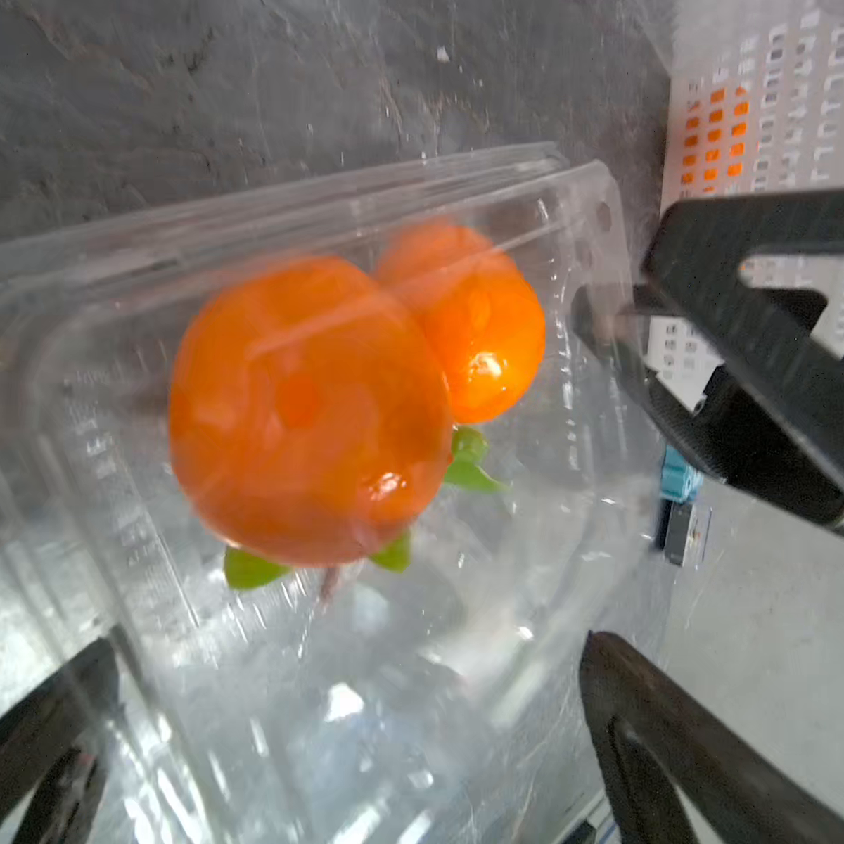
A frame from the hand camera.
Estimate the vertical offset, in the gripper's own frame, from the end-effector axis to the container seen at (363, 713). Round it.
Go 0.12 metres down.
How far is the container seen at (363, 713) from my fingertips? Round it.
About 0.14 metres from the container seen at (363, 713).
